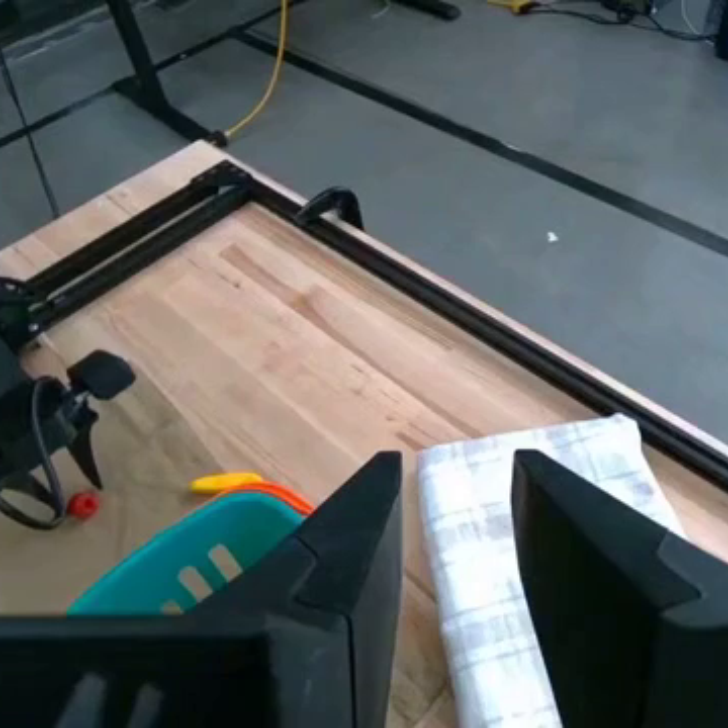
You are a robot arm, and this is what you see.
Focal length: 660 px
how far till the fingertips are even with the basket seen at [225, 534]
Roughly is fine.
33 centimeters.
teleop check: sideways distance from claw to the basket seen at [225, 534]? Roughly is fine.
15 centimeters to the left.
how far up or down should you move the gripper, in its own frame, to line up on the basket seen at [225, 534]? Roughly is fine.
24 centimeters down.
